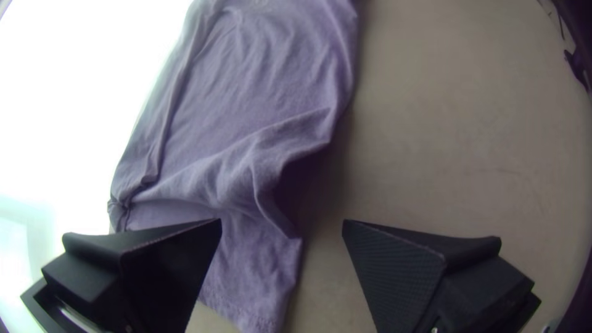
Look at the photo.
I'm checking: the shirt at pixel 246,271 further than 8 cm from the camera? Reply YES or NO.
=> YES
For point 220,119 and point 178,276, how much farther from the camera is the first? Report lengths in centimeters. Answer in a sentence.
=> The extra depth of point 220,119 over point 178,276 is 14.8 cm.
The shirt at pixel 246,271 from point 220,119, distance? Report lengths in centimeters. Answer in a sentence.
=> The real-world distance between the shirt at pixel 246,271 and point 220,119 is approximately 15.1 cm.
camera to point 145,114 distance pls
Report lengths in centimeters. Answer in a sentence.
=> By my estimate, point 145,114 is 32.6 cm from the camera.
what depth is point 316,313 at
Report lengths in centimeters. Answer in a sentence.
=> Seen from the camera, point 316,313 lies at a depth of 12.4 cm.
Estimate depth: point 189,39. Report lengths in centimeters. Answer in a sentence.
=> By my estimate, point 189,39 is 32.9 cm from the camera.
